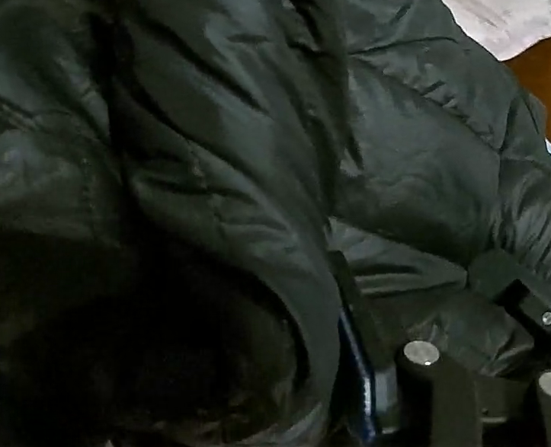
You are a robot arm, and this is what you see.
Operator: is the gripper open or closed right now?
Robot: Can't tell from this frame, since the fabric hides much of the gripper and the gap between the jaws isn't clear.
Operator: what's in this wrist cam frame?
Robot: A close-up of dark, quilted, puffy fabric filling most of the view, with black gripper hardware and metal screws at the lower right.
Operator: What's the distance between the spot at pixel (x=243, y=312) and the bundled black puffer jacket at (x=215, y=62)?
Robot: 4.2cm
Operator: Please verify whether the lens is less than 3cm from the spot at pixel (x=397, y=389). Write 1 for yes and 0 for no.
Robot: 0
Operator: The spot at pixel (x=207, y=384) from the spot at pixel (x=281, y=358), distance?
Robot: 1.3cm
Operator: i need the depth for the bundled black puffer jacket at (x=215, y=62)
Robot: 7.6cm
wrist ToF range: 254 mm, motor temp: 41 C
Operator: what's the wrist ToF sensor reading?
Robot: The wrist ToF reads 254 mm.
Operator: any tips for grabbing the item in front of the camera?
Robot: Pinch a thick fold and lift slowly, since the material looks soft and slick.
